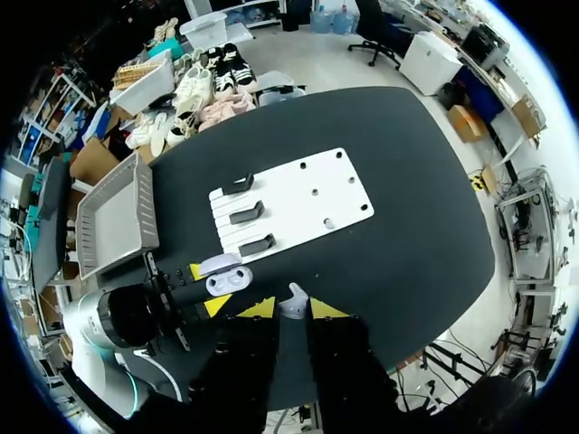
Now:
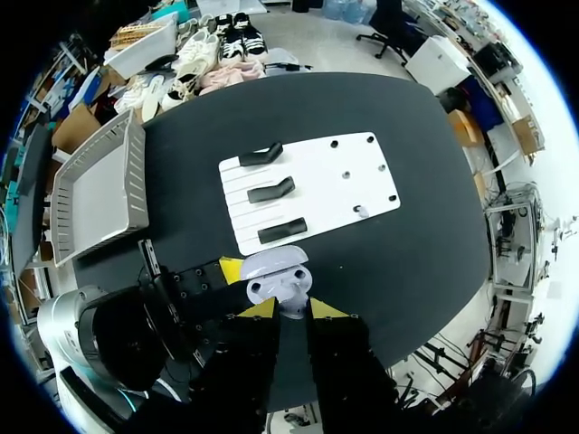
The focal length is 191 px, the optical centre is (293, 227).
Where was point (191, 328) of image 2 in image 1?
[175, 313]
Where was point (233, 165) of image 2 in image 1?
[220, 195]
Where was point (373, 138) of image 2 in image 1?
[341, 153]
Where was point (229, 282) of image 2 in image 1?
[195, 279]
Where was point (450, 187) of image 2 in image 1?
[435, 188]
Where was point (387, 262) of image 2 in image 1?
[363, 269]
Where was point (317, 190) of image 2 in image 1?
[288, 209]
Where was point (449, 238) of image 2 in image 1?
[436, 240]
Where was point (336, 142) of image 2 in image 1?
[304, 163]
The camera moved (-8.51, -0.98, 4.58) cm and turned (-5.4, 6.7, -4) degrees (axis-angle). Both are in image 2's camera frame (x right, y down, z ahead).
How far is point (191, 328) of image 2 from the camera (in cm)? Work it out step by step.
Match in image 1: (175, 313)
Lens distortion: too large to triangulate
Depth by eye ≈ 12.6 cm
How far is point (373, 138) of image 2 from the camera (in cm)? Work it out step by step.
Match in image 1: (341, 153)
Lens distortion: too large to triangulate
Depth by eye ≈ 31.7 cm
